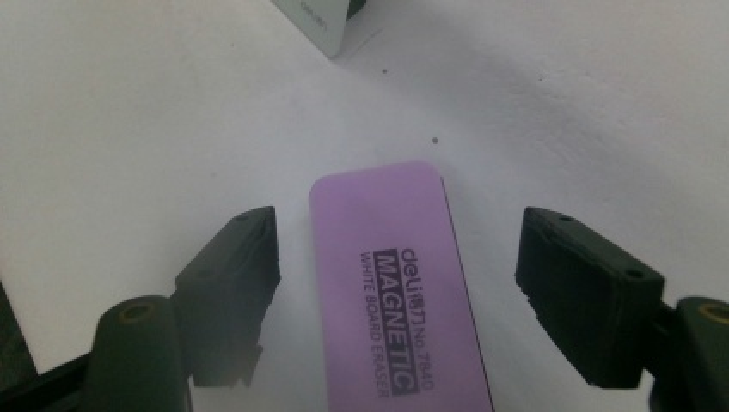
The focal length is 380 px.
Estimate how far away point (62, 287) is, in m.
0.167
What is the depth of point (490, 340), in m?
0.146
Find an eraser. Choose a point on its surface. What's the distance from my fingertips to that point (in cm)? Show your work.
Where the fingertips would meet: at (393, 227), depth ≈ 11.2 cm
Eraser: at (401, 339), depth ≈ 12.2 cm
Ahead = object depth − fingertip depth = 12.2 − 11.2 = 1.0 cm
Right of the fingertips ≈ 0.3 cm
Down from the fingertips ≈ 3.7 cm
Distance = √(ahead² + right² + down²) = √(1.0² + 0.3² + 3.7²) = 3.8 cm
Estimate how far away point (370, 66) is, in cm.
19.2
